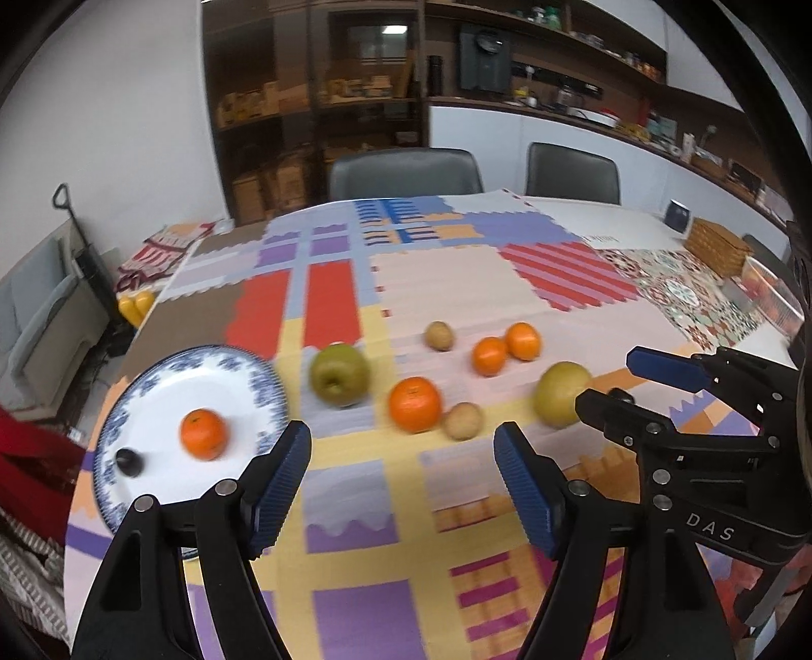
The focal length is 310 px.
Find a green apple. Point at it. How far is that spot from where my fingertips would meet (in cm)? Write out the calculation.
Where the fingertips would meet: pixel (401, 426), depth ≈ 13.1 cm
Green apple: pixel (339, 369), depth ≈ 22.0 cm
Forward = object depth - fingertip depth = 22.0 - 13.1 = 8.9 cm
Right of the fingertips ≈ -4.4 cm
Down from the fingertips ≈ -1.7 cm
Straight-line distance = √(forward² + right² + down²) = √(8.9² + (-4.4)² + (-1.7)²) = 10.1 cm
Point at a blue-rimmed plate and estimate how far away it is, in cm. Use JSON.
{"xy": [229, 381], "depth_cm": 25.6}
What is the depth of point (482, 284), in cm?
37.0
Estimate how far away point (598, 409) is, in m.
0.116
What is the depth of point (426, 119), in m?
0.931
